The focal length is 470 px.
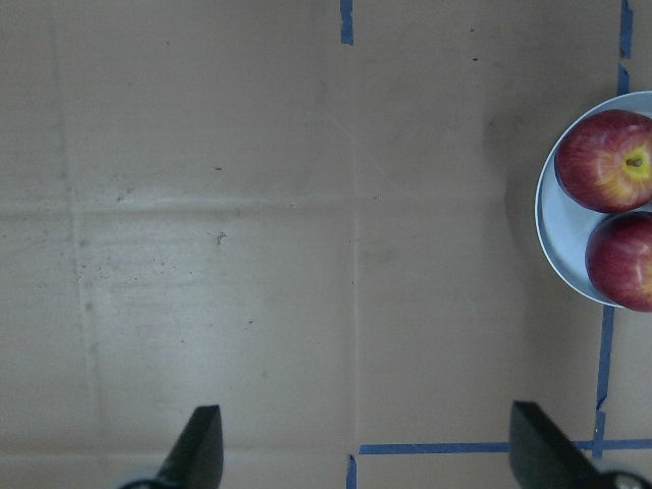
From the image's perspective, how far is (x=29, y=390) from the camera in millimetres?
446

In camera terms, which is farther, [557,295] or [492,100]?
[557,295]

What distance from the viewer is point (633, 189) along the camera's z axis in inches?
13.38

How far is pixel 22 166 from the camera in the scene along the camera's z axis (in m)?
0.41

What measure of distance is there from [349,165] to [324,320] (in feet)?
0.46

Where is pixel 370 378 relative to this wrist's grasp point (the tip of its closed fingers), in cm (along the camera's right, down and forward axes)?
(2.8, 6.6, 28.1)

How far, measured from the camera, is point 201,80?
401 millimetres

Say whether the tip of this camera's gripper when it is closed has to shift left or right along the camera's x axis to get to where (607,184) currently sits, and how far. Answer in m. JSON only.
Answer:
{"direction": "right", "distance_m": 0.191}

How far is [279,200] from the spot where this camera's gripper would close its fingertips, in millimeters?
279

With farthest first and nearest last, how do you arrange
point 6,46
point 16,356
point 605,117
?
point 16,356, point 6,46, point 605,117

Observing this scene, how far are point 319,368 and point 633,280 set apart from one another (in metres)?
0.27

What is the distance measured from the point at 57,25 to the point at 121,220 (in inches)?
6.70

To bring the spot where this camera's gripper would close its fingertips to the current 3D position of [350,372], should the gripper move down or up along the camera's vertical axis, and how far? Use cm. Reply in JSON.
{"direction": "down", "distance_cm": 6.0}

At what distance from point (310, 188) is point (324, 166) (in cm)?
2.3

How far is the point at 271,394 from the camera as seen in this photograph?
44.5cm

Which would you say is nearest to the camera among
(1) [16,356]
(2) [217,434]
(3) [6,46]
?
(2) [217,434]

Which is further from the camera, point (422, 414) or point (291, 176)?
point (422, 414)

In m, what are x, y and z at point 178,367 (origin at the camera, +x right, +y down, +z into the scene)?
(-0.139, 0.113, 0.441)

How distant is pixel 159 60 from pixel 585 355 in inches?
18.11

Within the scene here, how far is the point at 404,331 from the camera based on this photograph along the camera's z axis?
43.4 cm

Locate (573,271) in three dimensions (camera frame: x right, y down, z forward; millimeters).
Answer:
(215, 22, 412)

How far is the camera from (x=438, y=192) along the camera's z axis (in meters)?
0.41

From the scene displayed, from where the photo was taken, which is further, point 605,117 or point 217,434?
point 605,117

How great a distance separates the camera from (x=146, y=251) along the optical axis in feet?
1.39

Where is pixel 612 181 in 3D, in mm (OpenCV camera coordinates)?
(206, -46, 341)

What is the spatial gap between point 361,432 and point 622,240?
281mm

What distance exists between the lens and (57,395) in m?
0.45
